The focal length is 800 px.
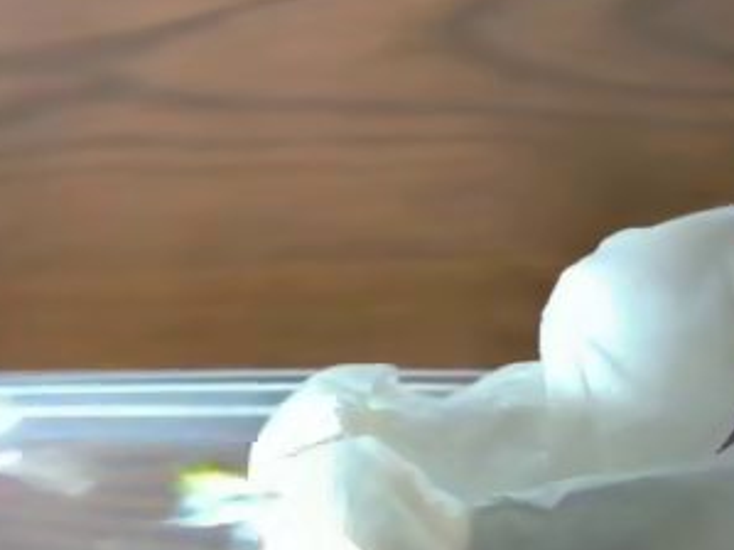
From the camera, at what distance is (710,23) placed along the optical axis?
328 millimetres

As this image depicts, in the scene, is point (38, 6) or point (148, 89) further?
point (38, 6)

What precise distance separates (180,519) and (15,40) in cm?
28.8

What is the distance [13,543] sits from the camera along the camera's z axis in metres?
0.37

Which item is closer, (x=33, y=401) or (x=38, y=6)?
(x=33, y=401)

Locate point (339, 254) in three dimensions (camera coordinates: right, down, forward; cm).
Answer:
(-1.0, -0.9, 35.9)

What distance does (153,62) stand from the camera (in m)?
0.44

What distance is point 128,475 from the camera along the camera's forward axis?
359 millimetres

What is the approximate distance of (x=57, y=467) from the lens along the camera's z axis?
1.227ft

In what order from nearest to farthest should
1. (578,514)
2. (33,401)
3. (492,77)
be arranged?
(578,514) → (492,77) → (33,401)

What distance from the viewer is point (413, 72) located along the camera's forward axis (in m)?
0.38

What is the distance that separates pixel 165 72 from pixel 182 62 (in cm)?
1.0

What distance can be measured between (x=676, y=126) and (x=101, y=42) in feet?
0.99

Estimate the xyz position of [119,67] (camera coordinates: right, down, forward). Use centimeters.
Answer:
(-12.4, -10.6, 44.4)

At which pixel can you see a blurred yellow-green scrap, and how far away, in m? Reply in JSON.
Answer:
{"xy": [212, 482], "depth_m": 0.342}

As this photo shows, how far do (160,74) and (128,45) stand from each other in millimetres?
30

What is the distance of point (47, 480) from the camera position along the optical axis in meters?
0.37

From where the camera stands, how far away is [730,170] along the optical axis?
304 mm
